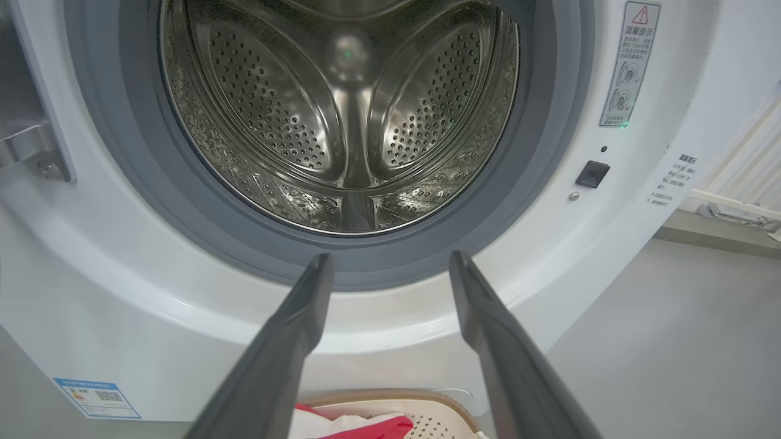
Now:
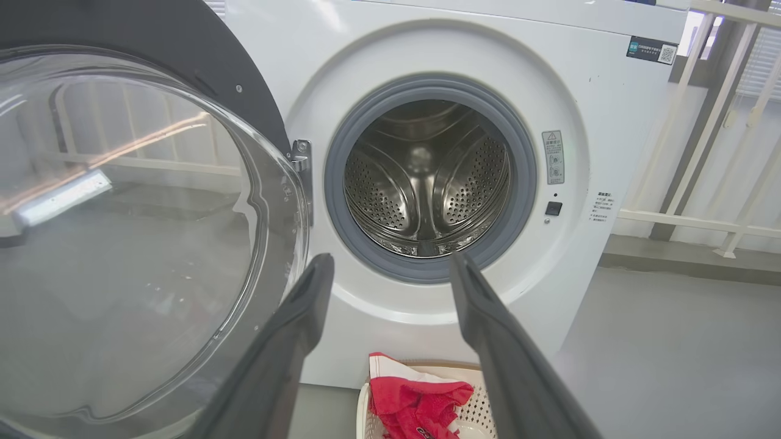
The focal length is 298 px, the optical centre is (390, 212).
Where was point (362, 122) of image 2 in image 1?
out of view
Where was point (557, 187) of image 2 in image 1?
[612, 134]
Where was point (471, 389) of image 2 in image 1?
[411, 424]
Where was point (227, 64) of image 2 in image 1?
out of view
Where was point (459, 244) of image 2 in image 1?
[410, 226]
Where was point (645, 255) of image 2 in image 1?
hidden
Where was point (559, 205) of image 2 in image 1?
[603, 169]
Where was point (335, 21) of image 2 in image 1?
out of view
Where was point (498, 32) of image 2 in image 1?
out of view
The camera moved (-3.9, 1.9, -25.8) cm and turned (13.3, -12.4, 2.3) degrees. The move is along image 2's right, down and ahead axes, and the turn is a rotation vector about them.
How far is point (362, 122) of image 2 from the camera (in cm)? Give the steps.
Same point in image 1: out of view, so can't triangulate
Depth ~ 42.4 cm
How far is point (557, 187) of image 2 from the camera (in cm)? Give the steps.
Same point in image 1: (612, 134)
Lens distortion: small
Without the rotation = (612, 134) rotated by (-13.3, 12.4, -2.3) degrees = (718, 185)
Disparity in x = 718 - 557 = 161 px
Pixels from centre = 718 - 390 = 328 px
Depth = (focal length * move right - pixels from centre * move ahead) / disparity = (298 * (-3.9) - 328 * (-25.8)) / 161 = (-1162.2 - (-8462.4)) / 161 = 7300.2 / 161 = 45.3 cm
